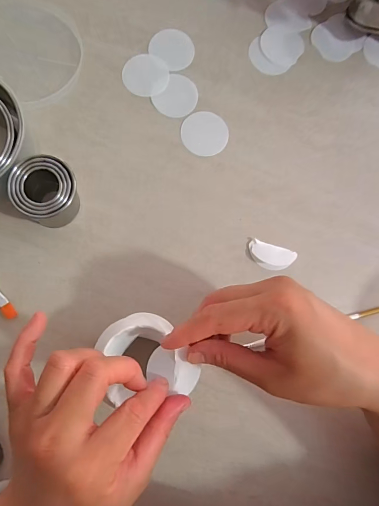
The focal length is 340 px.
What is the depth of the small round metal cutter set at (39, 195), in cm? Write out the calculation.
Edge pixels: (6, 190), (77, 190)
Real size ≈ 6.4 cm
Apparent size = 77 − 6 = 71 px
Distance = focal length × real size ÷ apparent size = 340 × 6.4 ÷ 71 = 30.6 cm
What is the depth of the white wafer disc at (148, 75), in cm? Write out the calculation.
Edge pixels: (121, 74), (169, 74)
Real size ≈ 5.0 cm
Apparent size = 169 − 121 = 48 px
Distance = focal length × real size ÷ apparent size = 340 × 5.0 ÷ 48 = 35.4 cm
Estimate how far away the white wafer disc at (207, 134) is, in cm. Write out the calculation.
Edge pixels: (180, 134), (228, 134)
Real size ≈ 5.1 cm
Apparent size = 228 − 180 = 48 px
Distance = focal length × real size ÷ apparent size = 340 × 5.1 ÷ 48 = 36.1 cm
